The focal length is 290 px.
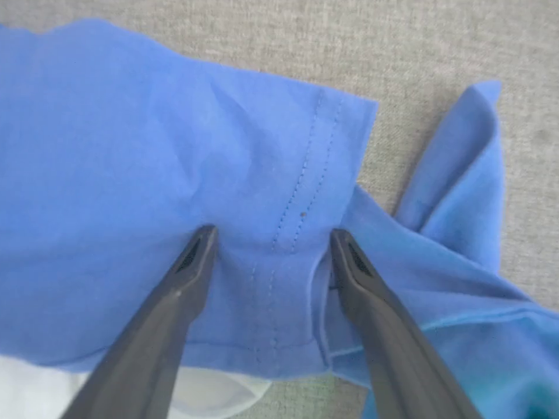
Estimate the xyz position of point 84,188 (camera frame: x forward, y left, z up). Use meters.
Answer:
(0.098, 0.070, 0.007)

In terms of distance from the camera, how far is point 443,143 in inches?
4.16

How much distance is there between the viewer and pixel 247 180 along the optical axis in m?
0.107

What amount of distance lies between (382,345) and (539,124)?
10.9cm

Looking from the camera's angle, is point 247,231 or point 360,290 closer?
point 360,290

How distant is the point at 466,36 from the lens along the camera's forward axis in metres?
0.110

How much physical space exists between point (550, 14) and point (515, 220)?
0.262 ft

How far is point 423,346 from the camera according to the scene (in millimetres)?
64

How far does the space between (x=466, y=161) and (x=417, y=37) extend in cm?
5.0

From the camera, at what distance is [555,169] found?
0.113m

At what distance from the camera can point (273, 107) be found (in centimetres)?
10.3

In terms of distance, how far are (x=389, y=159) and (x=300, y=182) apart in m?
0.038

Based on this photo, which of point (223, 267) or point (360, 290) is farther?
point (223, 267)

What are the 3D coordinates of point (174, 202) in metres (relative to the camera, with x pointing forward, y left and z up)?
(0.106, 0.039, 0.003)

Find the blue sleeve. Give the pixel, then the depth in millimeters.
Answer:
(122, 146), 99 millimeters

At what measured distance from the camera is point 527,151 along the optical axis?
0.113 metres

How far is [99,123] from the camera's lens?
98 mm
